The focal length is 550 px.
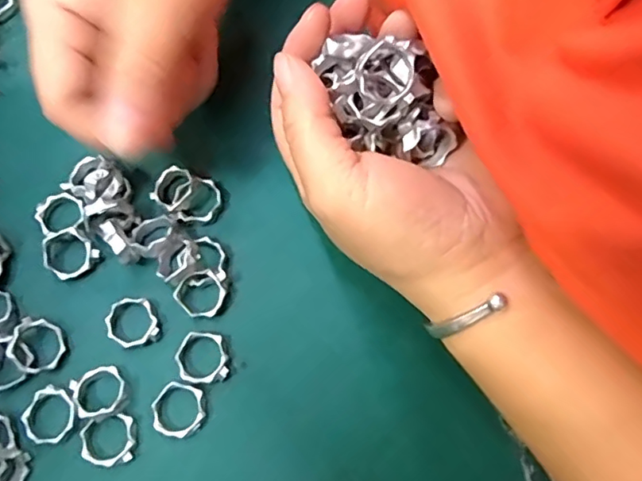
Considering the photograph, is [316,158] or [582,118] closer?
[582,118]

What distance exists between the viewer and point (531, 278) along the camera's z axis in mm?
190

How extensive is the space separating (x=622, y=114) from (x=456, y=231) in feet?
0.199

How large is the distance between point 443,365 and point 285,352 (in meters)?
0.065

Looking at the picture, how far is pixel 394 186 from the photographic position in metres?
0.182

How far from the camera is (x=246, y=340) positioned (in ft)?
0.756

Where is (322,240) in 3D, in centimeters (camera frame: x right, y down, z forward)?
(0.0, 0.0, 23.9)

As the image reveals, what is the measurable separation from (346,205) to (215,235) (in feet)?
0.275

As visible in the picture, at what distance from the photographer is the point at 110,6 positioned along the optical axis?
182mm

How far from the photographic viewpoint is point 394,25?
0.196 metres

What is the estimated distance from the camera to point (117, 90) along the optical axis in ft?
0.596

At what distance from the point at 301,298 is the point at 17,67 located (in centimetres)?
18.9

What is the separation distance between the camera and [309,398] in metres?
0.224

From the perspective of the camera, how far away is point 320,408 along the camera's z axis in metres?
0.223

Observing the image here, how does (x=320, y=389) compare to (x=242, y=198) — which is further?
(x=242, y=198)

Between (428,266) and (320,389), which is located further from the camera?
(320,389)

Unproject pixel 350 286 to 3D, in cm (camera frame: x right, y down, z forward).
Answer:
(1.2, 2.0, 23.6)

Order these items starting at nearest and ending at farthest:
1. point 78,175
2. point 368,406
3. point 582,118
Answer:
point 582,118, point 368,406, point 78,175

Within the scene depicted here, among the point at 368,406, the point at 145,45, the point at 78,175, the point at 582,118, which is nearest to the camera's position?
the point at 582,118

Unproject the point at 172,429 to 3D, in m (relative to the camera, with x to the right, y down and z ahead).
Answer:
(-0.059, 0.074, 0.215)

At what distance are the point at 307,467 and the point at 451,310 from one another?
0.084m

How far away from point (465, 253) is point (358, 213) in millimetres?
39

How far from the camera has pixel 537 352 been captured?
0.610 ft
